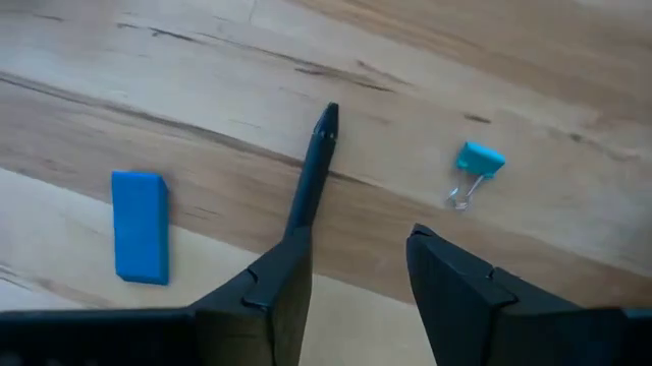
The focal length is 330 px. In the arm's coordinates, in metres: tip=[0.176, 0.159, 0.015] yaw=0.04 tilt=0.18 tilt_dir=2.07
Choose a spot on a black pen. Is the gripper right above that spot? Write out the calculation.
Black pen: pixel (312, 169)
Going straight down, the gripper lands at: (364, 218)
Gap right in the picture ≈ -0.020 m
Gap up in the picture ≈ 0.021 m
Picture right, in the arm's axes = (cos(yaw), sin(yaw)) = (cos(0.04), sin(0.04)) = (0.999, 0.040)
Picture up, in the arm's axes = (-sin(yaw), cos(yaw)) = (-0.040, 0.999)
Move = gap right × picture right + gap up × picture up = -0.020 × (0.999, 0.040) + 0.021 × (-0.040, 0.999) = (-0.021, 0.020) m
Goal = tip + move = (0.176, 0.159) + (-0.021, 0.020) = (0.155, 0.179) m
Length of the move = √((-0.021)² + 0.020²) = 0.029 m
Lined up (within 0.02 m)? 0.029 ≥ 0.02, so no
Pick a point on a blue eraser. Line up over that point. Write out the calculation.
Blue eraser: pixel (140, 224)
Going straight down, the gripper lands at: (364, 218)
Gap right in the picture ≈ -0.092 m
Gap up in the picture ≈ -0.002 m
Picture right, in the arm's axes = (cos(yaw), sin(yaw)) = (cos(0.04), sin(0.04)) = (0.999, 0.040)
Picture up, in the arm's axes = (-sin(yaw), cos(yaw)) = (-0.040, 0.999)
Move = gap right × picture right + gap up × picture up = -0.092 × (0.999, 0.040) + (-0.002) × (-0.040, 0.999) = (-0.092, -0.006) m
Goal = tip + move = (0.176, 0.159) + (-0.092, -0.006) = (0.084, 0.153) m
Length of the move = √((-0.092)² + (-0.006)²) = 0.092 m
Lined up to begin with (within 0.02 m)? 0.092 ≥ 0.02, so no
